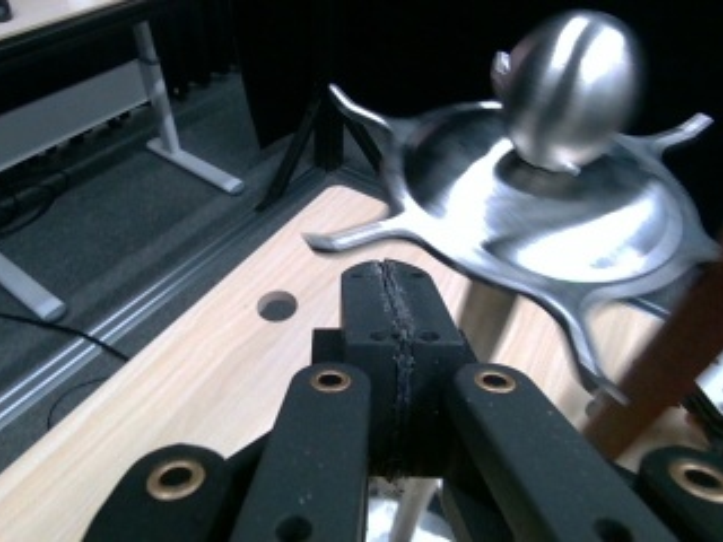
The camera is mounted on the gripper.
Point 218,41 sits 2.34 meters from the camera.
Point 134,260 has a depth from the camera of 1.58 meters.
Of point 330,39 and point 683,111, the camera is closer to point 683,111.
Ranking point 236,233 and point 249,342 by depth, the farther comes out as point 236,233.
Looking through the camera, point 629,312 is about 0.62 meters away.
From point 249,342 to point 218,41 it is 2.21 meters.
